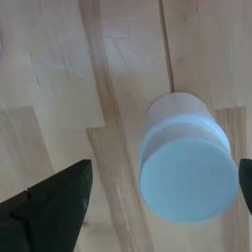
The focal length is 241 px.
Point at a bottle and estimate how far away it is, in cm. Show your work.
Location: (186, 166)
Edge pixels: (139, 158), (232, 156)
Size in pixels = √((232 - 139)² + (158 - 156)²) = 93 px
True size ≈ 3.3 cm
Depth = focal length · true size / size in pixels = 241 · 3.3 / 93 = 8.6 cm
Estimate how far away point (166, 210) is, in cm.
8.8
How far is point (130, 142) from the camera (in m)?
0.156
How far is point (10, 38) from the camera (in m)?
0.139
